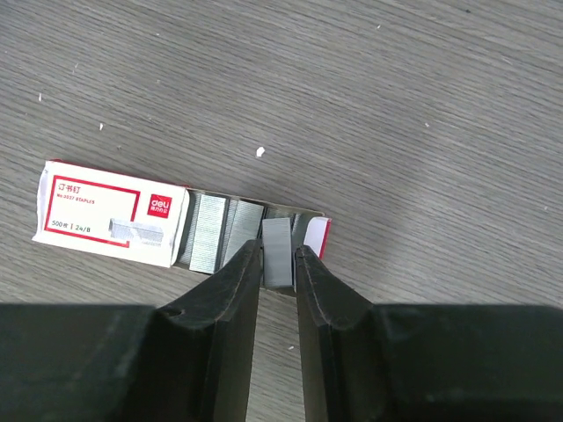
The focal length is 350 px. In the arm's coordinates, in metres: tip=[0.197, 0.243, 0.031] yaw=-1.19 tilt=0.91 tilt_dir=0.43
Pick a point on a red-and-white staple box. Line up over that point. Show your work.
Red-and-white staple box: pixel (110, 217)
Going straight down, the gripper lands at: (276, 252)
Error right in the image ≈ -0.077 m
Error up in the image ≈ 0.015 m
Image right, in the arm's axes = (cos(yaw), sin(yaw)) = (cos(-1.19), sin(-1.19)) = (0.372, -0.928)
Image up, in the arm's axes = (-sin(yaw), cos(yaw)) = (0.928, 0.372)
Move = error right · image right + error up · image up = -0.077 · (0.372, -0.928) + 0.015 · (0.928, 0.372) = (-0.015, 0.077) m
Target = tip + move = (0.197, 0.243) + (-0.015, 0.077) = (0.182, 0.320) m
Length of the move = √((-0.015)² + 0.077²) = 0.078 m
Lined up before the move (within 0.02 m)? 0.078 ≥ 0.02, so no
